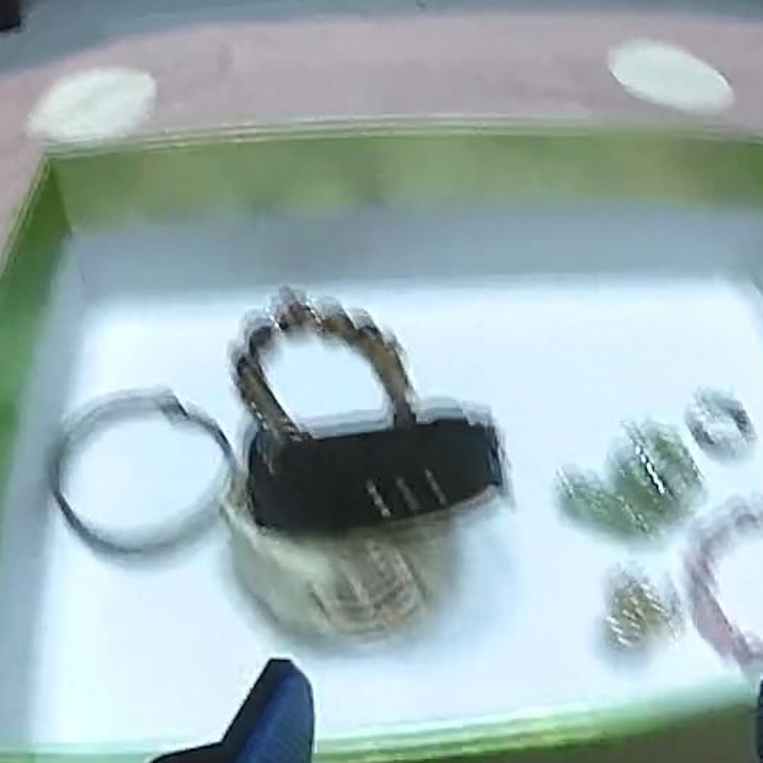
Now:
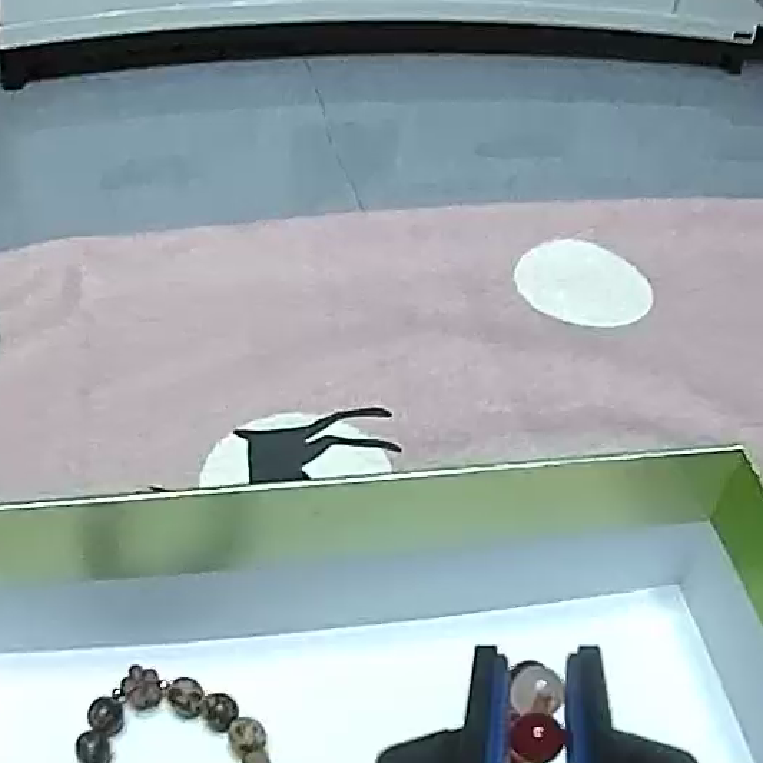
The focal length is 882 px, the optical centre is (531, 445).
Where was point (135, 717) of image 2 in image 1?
[283, 336]
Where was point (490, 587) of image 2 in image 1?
[591, 257]
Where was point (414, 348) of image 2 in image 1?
[525, 109]
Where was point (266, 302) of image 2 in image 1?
[396, 73]
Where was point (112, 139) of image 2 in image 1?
[208, 20]
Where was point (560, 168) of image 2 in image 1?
hidden
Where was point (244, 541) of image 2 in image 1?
[398, 179]
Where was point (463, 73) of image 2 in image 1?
out of view
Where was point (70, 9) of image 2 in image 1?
out of view
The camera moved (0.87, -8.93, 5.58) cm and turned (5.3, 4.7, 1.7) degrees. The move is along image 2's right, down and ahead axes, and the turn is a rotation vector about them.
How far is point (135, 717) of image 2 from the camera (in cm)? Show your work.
In image 1: (283, 336)
Lens distortion: too large to triangulate
Depth ≈ 24.2 cm
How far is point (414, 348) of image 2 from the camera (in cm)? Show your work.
In image 1: (525, 109)
Lens distortion: too large to triangulate
Depth ≈ 38.9 cm
